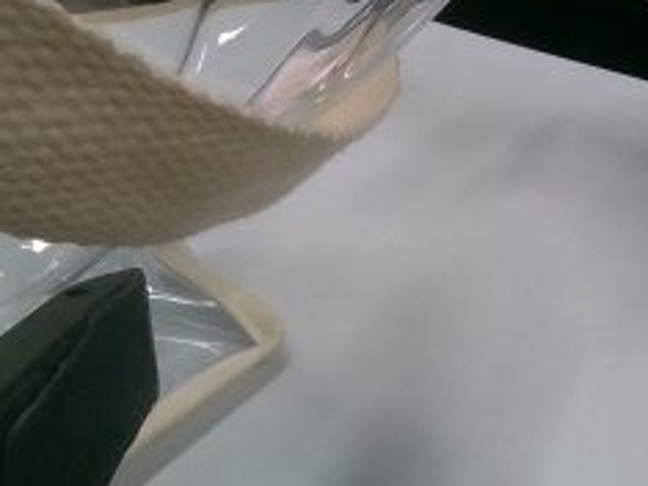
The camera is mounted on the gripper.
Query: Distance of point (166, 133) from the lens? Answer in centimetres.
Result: 6.7 cm
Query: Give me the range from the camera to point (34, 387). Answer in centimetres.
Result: 6.4 cm
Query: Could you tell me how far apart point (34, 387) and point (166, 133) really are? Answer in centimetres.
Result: 3.0 cm
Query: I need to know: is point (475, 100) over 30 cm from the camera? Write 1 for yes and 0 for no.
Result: 1
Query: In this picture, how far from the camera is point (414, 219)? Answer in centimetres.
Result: 28.4 cm
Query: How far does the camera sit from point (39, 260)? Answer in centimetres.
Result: 22.8 cm
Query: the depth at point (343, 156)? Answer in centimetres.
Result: 32.9 cm
